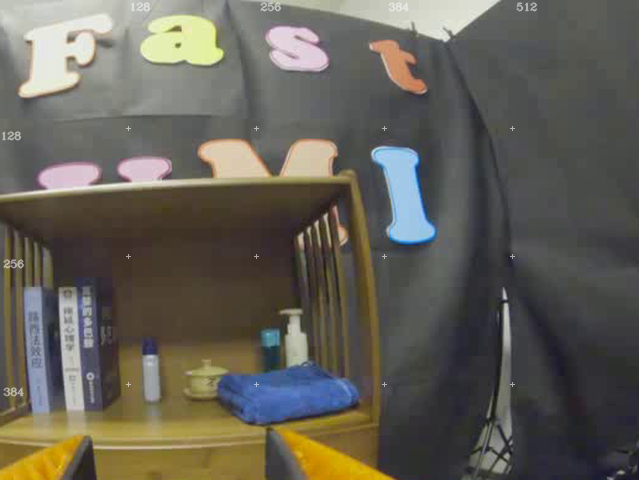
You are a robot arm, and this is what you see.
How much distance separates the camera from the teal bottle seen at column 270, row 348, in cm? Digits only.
77.7

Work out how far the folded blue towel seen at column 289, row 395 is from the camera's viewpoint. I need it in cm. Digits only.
53.0

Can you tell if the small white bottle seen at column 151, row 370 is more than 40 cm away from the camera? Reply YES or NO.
YES

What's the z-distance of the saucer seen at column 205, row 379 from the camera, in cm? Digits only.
68.0

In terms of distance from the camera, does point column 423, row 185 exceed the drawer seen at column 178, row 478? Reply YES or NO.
YES

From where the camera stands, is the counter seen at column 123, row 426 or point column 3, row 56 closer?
counter seen at column 123, row 426

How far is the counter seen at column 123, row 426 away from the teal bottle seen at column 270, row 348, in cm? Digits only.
35.7

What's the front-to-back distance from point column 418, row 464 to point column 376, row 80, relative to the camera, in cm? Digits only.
24.8

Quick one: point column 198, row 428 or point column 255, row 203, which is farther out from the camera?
point column 255, row 203

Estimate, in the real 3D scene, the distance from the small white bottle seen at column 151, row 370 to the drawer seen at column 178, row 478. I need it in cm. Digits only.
30.4

